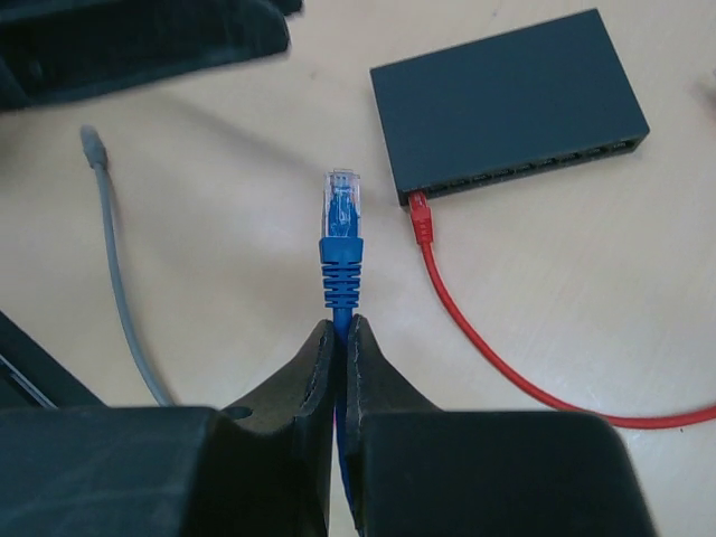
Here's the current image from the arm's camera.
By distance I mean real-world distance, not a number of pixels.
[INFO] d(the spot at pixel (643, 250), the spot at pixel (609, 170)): 2.2 in
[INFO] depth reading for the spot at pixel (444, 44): 13.2 in
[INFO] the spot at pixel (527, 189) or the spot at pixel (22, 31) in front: the spot at pixel (22, 31)
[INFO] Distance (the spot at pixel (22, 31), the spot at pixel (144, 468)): 5.8 in
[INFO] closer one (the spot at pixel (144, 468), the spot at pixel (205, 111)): the spot at pixel (144, 468)
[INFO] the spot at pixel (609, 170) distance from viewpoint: 11.3 in
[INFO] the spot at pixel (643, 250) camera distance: 10.6 in
